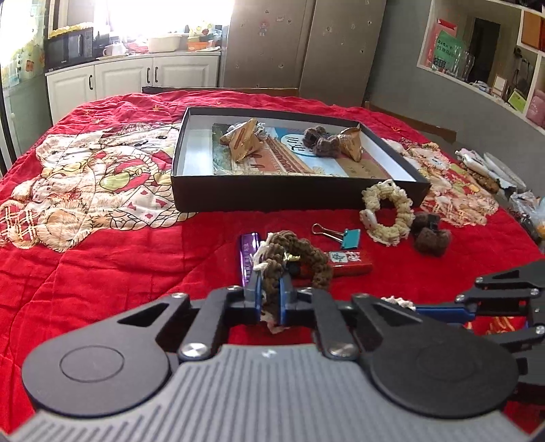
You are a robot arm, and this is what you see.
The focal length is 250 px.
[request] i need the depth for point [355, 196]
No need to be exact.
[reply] around 27 cm
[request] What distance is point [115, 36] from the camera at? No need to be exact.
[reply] around 132 cm
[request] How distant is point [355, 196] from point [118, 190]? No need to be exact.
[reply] around 27 cm
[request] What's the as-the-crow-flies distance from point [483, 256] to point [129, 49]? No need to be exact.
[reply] around 214 cm
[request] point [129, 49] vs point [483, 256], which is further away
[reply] point [129, 49]
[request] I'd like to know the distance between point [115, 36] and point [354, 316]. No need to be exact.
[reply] around 226 cm
